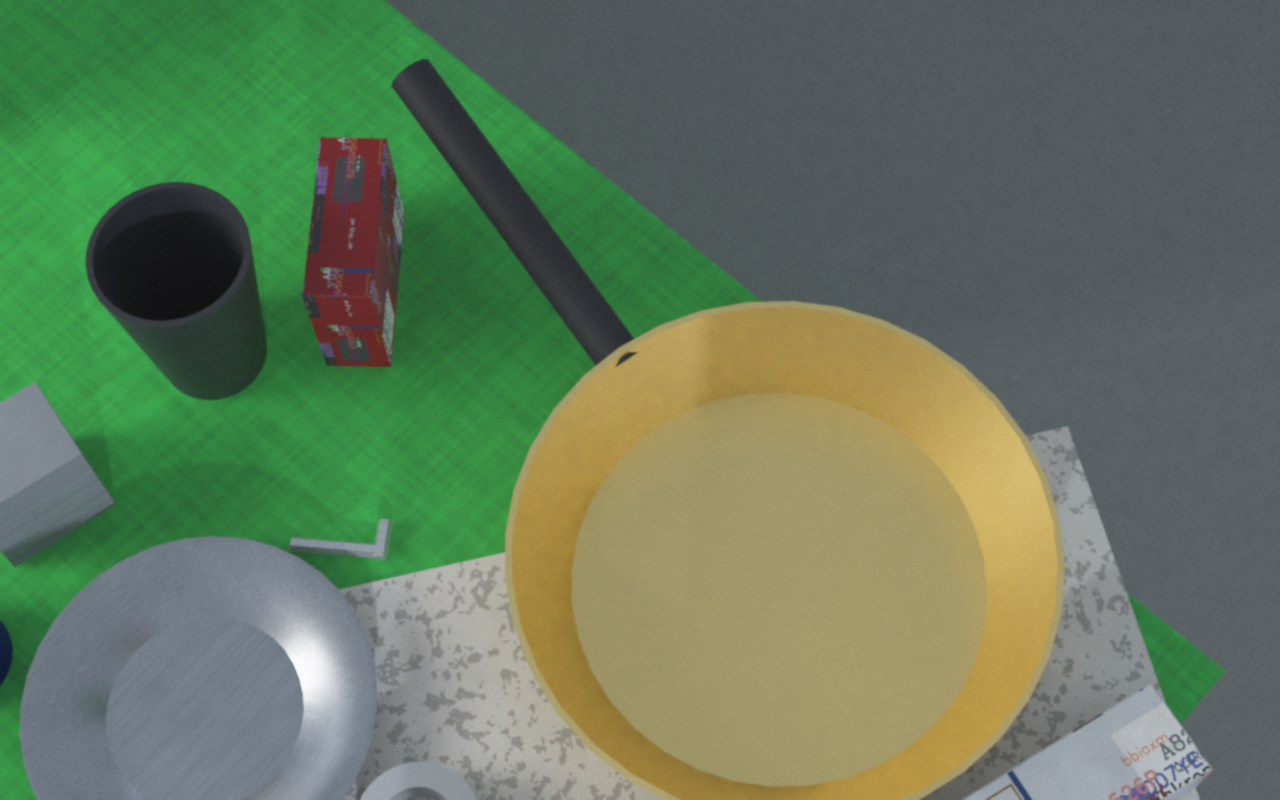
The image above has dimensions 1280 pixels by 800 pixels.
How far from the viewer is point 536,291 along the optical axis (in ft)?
3.190

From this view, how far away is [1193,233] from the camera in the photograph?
5.477 ft

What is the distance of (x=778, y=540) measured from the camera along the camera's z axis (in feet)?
2.994

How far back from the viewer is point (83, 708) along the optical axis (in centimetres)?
87.9

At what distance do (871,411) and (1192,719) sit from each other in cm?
68.1

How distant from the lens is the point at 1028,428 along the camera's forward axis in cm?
159.9

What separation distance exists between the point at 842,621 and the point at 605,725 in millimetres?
119

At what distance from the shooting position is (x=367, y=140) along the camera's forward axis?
3.031 ft

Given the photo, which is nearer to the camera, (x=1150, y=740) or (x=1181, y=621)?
(x=1150, y=740)

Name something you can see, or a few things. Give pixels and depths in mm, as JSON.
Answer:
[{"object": "pan", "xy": [766, 536], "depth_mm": 913}, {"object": "box", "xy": [354, 252], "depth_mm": 900}]

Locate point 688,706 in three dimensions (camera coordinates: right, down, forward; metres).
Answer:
(0.021, 0.134, 0.881)

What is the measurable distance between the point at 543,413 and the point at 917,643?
0.203 metres

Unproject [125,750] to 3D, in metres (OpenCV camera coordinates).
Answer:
(-0.223, 0.152, 0.876)

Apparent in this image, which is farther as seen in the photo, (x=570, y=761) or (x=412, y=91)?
(x=412, y=91)

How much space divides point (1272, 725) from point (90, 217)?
3.130 feet

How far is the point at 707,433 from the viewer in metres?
0.935

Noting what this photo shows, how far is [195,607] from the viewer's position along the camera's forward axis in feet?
2.952

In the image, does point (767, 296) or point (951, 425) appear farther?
point (767, 296)
